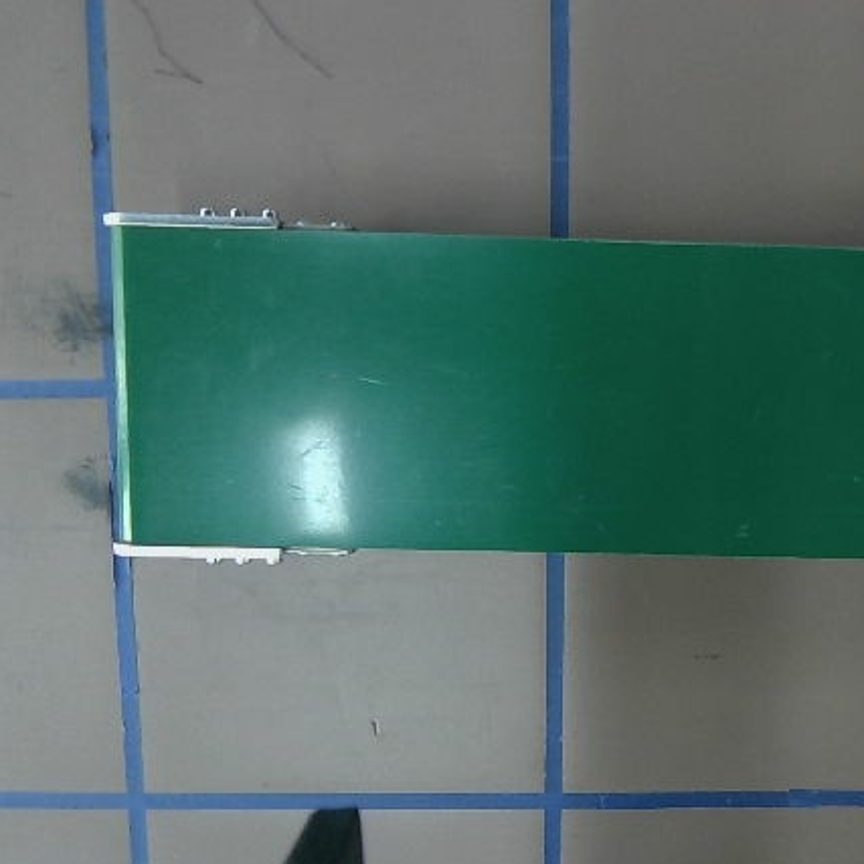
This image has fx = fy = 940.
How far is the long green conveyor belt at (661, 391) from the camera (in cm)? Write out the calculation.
Physical size ≈ 14.6 cm
Edges: (659, 551), (664, 244)
Size in the image = √((664 - 659)² + (551 - 244)²) = 307 px
Distance from the camera = focal length · physical size / size in the image = 940 · 14.6 / 307 = 44.7 cm
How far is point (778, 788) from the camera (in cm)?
54.6
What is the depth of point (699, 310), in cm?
44.2
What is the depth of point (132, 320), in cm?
43.6
